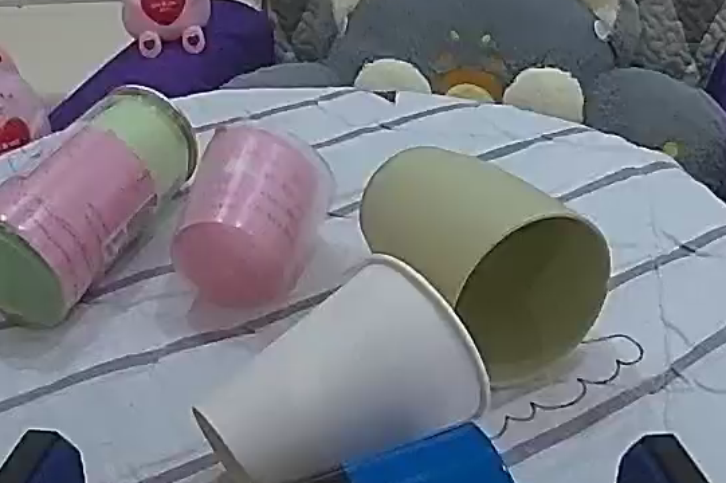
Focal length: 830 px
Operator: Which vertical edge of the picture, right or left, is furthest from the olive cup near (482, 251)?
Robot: left
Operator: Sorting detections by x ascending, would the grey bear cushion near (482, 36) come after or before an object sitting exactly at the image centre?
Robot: after
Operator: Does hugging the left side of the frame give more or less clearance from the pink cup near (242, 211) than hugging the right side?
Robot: less
